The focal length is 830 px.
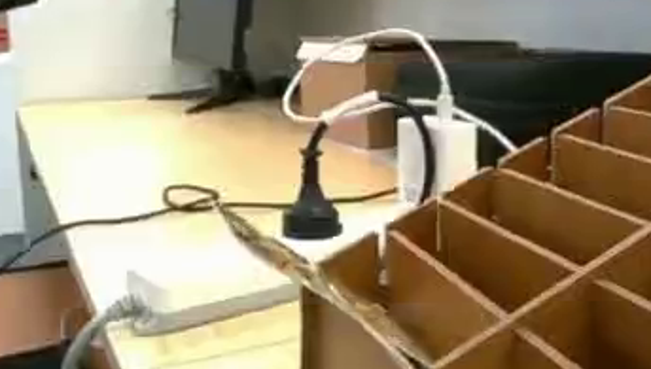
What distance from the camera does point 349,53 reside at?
867 mm

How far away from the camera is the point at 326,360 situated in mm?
262

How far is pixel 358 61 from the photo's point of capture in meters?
0.85

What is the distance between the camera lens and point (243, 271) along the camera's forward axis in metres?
0.42
